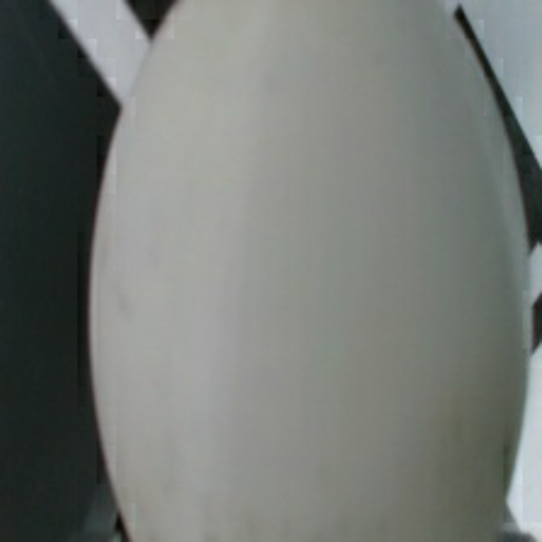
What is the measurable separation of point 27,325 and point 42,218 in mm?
18

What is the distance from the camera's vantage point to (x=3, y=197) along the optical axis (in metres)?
0.095

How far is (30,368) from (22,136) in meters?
0.035

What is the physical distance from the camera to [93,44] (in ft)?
0.287

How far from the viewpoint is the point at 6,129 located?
0.303 feet

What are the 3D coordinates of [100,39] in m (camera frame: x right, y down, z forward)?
(-0.040, -0.029, 0.087)

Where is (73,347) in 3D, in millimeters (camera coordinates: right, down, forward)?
(-53, 12, 102)

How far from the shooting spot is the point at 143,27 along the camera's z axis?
0.086 meters

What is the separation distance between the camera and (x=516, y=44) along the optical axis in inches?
3.33

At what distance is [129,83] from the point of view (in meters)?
0.089

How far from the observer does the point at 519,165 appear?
8.9cm

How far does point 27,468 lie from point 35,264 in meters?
0.036

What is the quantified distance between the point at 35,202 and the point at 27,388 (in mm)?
30

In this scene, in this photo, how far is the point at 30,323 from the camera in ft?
0.332

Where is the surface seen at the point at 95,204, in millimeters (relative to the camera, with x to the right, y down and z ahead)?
(-44, -9, 95)

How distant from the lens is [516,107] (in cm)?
8.7

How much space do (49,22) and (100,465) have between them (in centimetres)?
6.6
